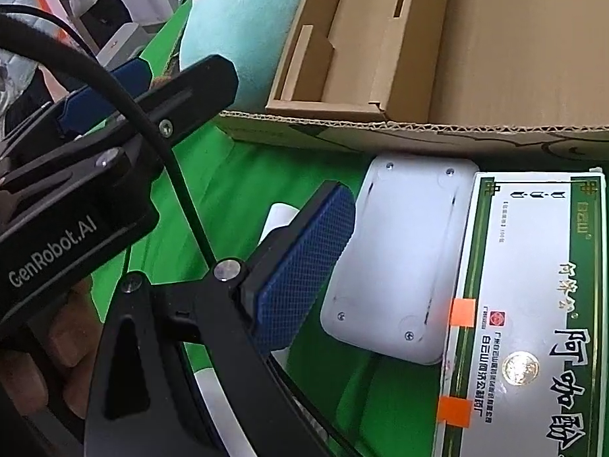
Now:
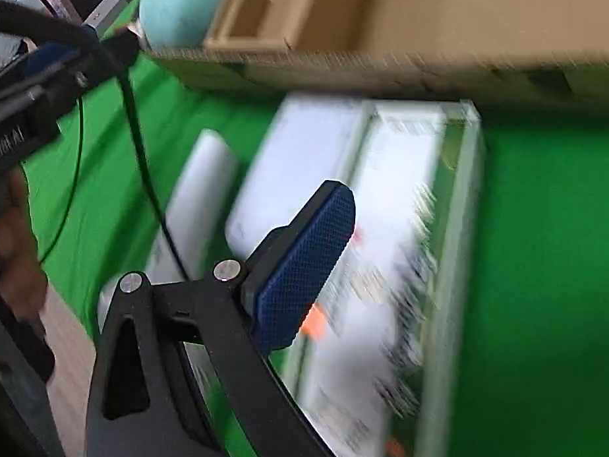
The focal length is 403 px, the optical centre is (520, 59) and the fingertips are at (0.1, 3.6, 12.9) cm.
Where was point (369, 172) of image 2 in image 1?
[495, 244]
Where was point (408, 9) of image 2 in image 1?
[496, 55]
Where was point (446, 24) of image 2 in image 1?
[538, 70]
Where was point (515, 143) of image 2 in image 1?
out of view
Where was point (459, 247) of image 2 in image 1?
[606, 314]
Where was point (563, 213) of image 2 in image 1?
out of view
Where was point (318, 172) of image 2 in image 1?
[426, 244]
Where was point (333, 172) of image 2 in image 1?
[449, 247]
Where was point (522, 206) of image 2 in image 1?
out of view
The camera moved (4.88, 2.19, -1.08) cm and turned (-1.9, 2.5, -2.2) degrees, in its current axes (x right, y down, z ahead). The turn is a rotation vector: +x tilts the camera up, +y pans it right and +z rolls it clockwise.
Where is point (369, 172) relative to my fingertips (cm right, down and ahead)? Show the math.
In image 1: (495, 244)
Lens distortion: too large to triangulate
Depth ≈ 17.5 cm
Right of the camera ≈ -7.1 cm
Down from the camera ≈ 5.3 cm
Offset = (right, down, depth) − fingertips = (-7.1, 5.3, 17.5) − (0.1, 3.6, 12.9) = (-7.2, 1.7, 4.6) cm
If I closed now, would that point be between the fingertips? no
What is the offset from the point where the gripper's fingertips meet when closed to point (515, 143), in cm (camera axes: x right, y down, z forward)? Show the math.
In image 1: out of view, so can't triangulate
Depth ≈ 21.2 cm
Right of the camera = (x − centre x) × depth / focal length = (515 − 520) × 21.2 / 403 = -0.3 cm
Down from the camera = (y − centre y) × depth / focal length = (143 − 59) × 21.2 / 403 = 4.4 cm
Offset = (right, down, depth) − fingertips = (-0.3, 4.4, 21.2) − (0.1, 3.6, 12.9) = (-0.4, 0.8, 8.3) cm
If I closed now, would that point be between the fingertips? no
